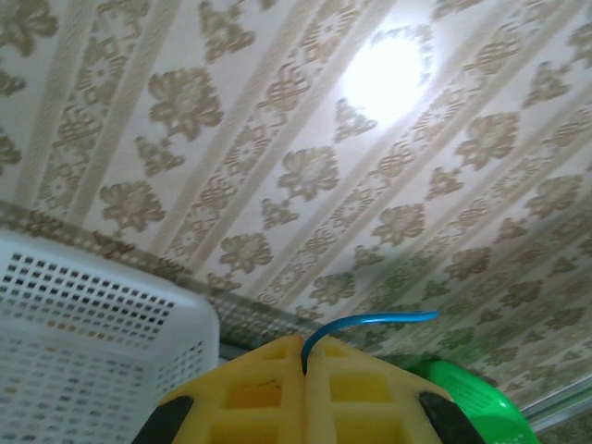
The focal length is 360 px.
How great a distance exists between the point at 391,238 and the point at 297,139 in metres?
0.188

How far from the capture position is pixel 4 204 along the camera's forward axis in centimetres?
37.0

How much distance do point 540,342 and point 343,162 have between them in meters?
0.580

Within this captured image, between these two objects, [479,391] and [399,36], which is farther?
[479,391]

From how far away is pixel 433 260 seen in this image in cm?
49.8

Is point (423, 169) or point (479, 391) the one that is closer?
point (423, 169)

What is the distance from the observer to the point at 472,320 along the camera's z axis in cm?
60.2

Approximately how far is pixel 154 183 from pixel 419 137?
281 mm

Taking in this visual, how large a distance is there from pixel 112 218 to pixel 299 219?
20.9 cm

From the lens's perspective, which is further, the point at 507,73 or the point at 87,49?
the point at 507,73

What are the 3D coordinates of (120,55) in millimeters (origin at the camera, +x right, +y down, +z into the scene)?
(-148, -138, 295)

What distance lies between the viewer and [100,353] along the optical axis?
408mm

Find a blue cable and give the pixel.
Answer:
(370, 318)

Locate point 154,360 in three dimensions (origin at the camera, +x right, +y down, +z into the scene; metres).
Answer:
(-0.176, 0.167, 0.434)

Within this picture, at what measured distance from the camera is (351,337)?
0.590 meters

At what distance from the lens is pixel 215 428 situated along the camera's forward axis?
0.195 feet

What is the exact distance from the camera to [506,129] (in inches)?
14.92

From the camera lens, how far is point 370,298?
1.752 ft
